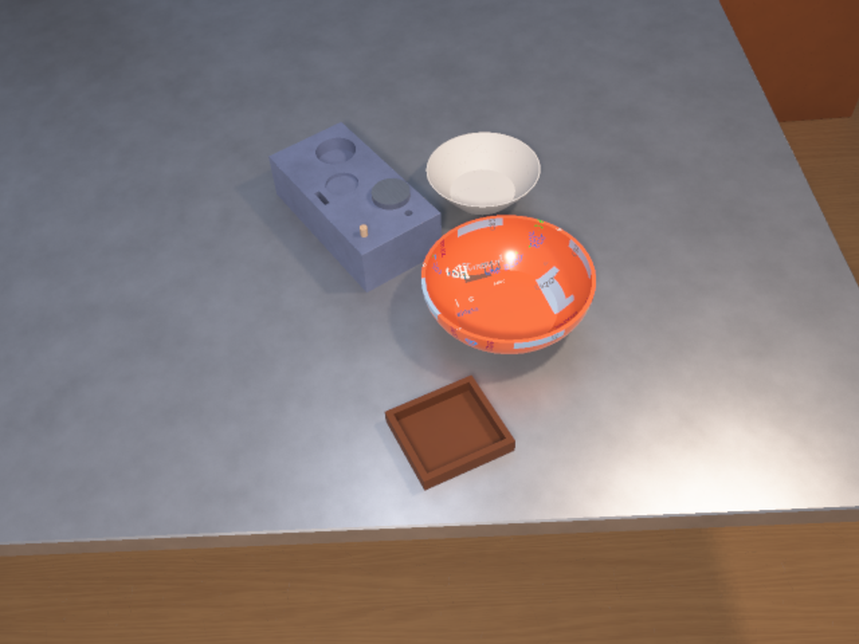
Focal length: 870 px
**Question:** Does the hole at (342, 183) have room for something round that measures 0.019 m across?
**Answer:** Yes.

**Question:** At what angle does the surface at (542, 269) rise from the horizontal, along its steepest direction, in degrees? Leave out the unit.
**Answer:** 44

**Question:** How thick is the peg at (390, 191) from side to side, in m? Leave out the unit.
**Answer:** 0.046

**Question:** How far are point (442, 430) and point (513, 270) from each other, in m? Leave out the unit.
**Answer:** 0.234

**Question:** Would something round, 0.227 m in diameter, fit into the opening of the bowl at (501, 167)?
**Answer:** No.

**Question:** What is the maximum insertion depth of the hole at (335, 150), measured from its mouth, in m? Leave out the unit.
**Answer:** 0.019

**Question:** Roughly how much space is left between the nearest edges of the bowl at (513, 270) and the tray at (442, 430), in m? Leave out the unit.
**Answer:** 0.028

